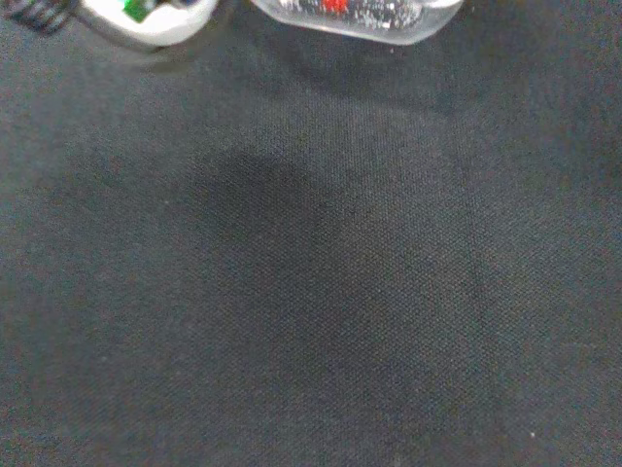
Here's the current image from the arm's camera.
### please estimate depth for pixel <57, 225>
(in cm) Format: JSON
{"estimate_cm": 13.8}

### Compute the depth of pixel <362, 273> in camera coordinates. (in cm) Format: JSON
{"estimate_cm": 13.9}

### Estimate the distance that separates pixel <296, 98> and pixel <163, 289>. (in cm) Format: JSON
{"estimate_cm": 6.0}

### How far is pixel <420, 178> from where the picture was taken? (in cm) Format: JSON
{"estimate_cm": 14.9}

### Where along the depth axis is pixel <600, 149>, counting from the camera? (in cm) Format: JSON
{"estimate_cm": 15.5}

